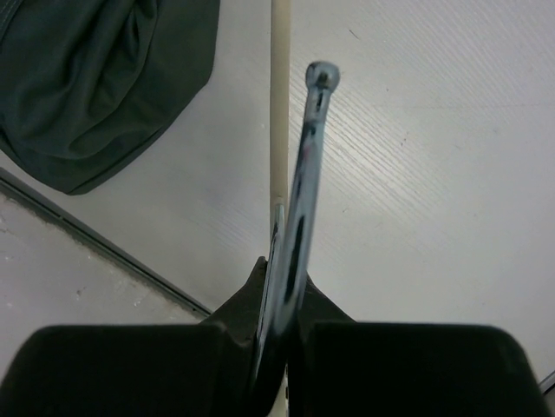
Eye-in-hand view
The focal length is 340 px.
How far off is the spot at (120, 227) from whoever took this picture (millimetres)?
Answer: 309
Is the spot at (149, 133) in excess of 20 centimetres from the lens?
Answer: yes
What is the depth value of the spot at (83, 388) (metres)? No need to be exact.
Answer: 0.03
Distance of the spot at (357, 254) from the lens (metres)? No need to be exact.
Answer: 0.32
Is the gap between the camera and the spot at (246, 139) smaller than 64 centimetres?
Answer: yes
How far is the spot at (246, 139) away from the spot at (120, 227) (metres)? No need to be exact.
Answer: 0.14
